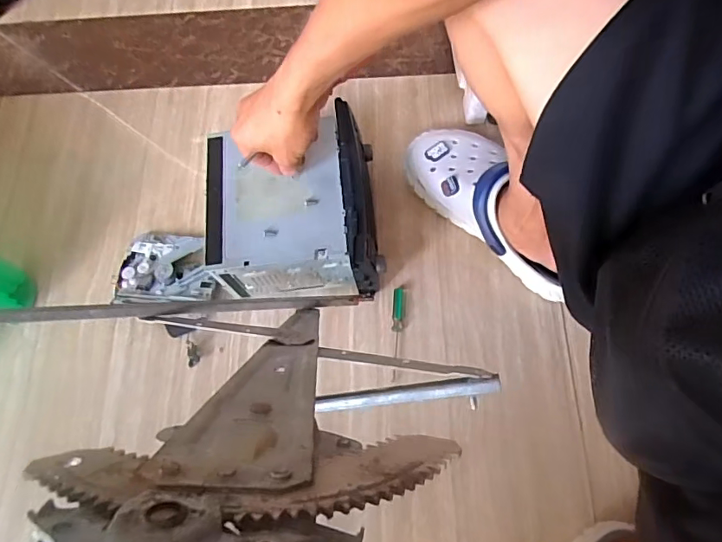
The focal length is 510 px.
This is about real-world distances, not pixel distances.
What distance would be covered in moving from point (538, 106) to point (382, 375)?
355 mm

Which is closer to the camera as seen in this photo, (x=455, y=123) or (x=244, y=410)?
(x=244, y=410)

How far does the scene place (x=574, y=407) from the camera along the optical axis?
0.583 metres

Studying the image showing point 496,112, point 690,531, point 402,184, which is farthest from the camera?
point 402,184

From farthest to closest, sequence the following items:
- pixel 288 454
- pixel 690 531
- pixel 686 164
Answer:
1. pixel 686 164
2. pixel 690 531
3. pixel 288 454

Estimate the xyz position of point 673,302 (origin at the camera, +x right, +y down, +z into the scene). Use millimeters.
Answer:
(174, 18, 284)

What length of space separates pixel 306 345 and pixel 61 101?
0.592 metres

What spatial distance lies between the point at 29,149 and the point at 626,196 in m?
0.745

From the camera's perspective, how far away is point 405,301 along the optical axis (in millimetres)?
627

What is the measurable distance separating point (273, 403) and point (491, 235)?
0.382m

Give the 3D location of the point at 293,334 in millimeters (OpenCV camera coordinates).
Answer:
(-57, 53, 428)

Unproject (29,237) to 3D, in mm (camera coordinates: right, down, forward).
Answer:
(-433, -43, 666)

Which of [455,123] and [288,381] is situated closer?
[288,381]

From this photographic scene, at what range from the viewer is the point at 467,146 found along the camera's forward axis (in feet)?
2.052

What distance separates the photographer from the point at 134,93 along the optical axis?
0.736m

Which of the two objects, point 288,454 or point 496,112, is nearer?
point 288,454

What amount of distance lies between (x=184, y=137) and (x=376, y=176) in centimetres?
27.8

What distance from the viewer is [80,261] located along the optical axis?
25.59 inches

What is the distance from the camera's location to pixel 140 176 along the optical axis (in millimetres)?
694

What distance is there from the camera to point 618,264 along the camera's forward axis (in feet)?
1.102

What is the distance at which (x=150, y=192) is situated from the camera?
0.685 meters

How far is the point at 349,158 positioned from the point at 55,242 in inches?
15.99

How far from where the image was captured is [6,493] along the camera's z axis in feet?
1.908
